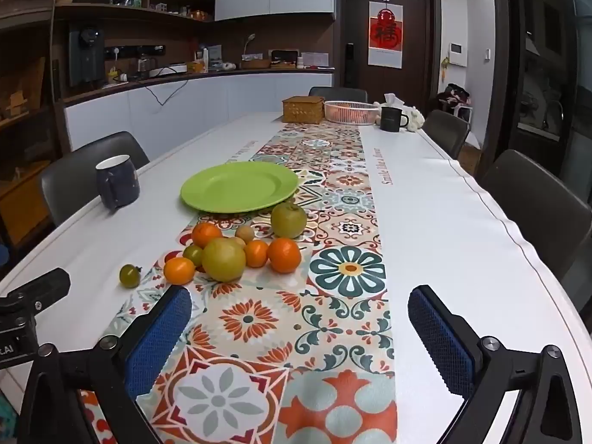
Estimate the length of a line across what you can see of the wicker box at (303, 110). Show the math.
True span ≈ 16.6 cm
Edge pixels: (283, 110), (323, 110)
Span in pixels = 323 - 283 = 40 px
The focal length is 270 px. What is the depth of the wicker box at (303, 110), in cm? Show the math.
Depth = focal length · true span / span in pixels = 270 · 16.6 / 40 = 112.0 cm
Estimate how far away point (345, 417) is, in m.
0.154
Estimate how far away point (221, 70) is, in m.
2.007
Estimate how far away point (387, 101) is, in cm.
111.7
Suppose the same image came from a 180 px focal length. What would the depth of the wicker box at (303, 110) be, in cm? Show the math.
Depth = focal length · true span / span in pixels = 180 · 16.6 / 40 = 74.7 cm
